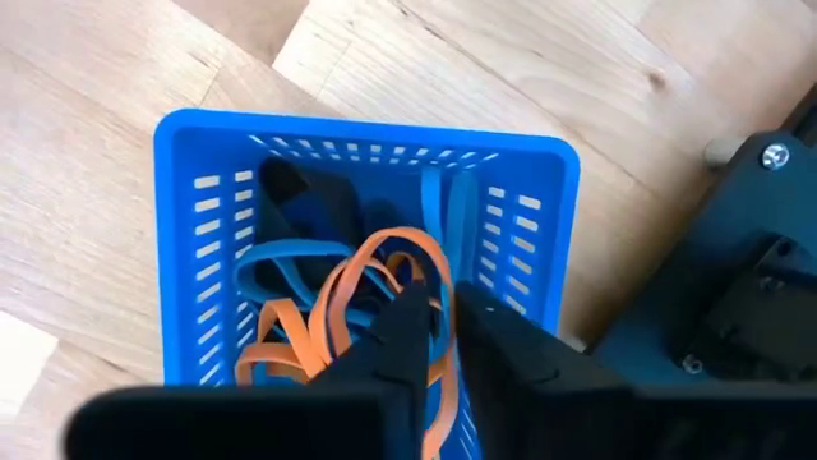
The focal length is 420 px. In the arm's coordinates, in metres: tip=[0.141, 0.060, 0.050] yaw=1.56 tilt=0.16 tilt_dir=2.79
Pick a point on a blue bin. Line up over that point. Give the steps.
Blue bin: pixel (206, 180)
Where the gripper would land: (428, 253)
Error right in the picture ~ -0.069 m
Error up in the picture ~ 0.028 m
Picture right, in the arm's axes = (cos(yaw), sin(yaw)) = (cos(1.56), sin(1.56)) = (0.011, 1.000)
Picture up, in the arm's axes = (-sin(yaw), cos(yaw)) = (-1.000, 0.011)
Move = error right * picture right + error up * picture up = -0.069 * (0.011, 1.000) + 0.028 * (-1.000, 0.011) = (-0.029, -0.069) m
Goal = tip + move = (0.141, 0.060) + (-0.029, -0.069) = (0.112, -0.009) m
Length of the move = sqrt((-0.029)**2 + (-0.069)**2) = 0.075 m
Lined up before the move (within 0.02 m)? 0.075 >= 0.02, so no
